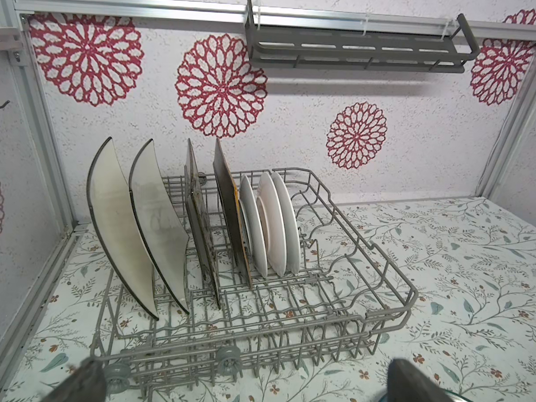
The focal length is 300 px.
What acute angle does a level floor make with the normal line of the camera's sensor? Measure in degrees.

28

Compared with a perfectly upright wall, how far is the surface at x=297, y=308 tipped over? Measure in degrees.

89

